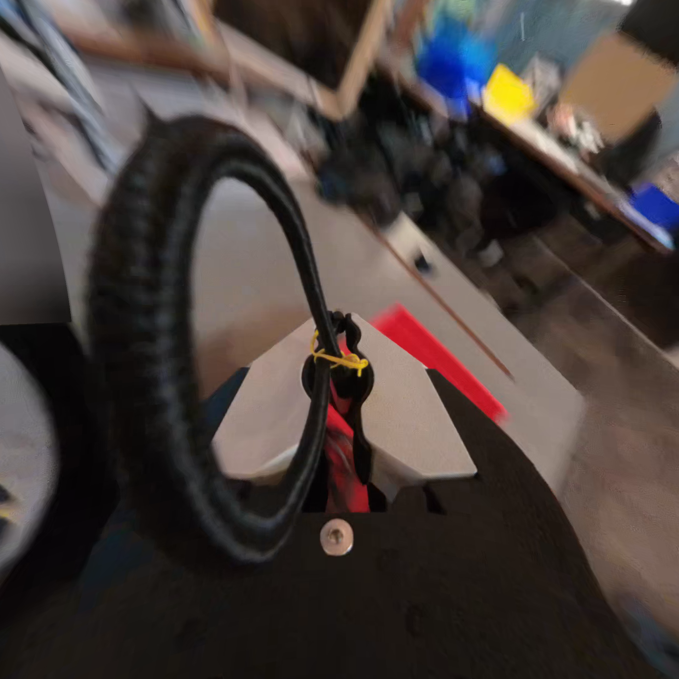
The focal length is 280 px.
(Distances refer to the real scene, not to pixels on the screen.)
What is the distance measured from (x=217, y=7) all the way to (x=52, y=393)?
2.352 feet

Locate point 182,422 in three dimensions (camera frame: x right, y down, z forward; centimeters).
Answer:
(-2.3, 1.2, 4.2)

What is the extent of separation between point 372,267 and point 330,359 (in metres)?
0.537

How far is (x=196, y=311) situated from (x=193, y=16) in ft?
1.958

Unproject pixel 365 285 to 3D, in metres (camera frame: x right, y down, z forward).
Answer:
(0.052, -0.107, 0.571)

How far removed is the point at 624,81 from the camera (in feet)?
3.642

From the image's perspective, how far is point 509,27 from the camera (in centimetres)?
277.2

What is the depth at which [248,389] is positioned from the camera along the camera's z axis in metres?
0.088

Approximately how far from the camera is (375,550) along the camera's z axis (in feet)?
0.159

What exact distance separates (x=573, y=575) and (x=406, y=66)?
258.0 cm

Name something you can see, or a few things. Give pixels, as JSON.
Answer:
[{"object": "yellow band", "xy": [340, 360]}, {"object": "black cable", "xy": [319, 396]}]

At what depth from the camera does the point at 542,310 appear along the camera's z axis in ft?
7.998

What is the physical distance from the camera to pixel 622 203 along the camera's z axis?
1.373 meters

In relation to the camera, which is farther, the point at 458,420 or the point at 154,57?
the point at 154,57

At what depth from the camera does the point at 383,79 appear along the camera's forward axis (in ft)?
6.089

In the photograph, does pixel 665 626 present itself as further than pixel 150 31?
Yes

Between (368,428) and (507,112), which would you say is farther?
(507,112)

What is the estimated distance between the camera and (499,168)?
1826 mm
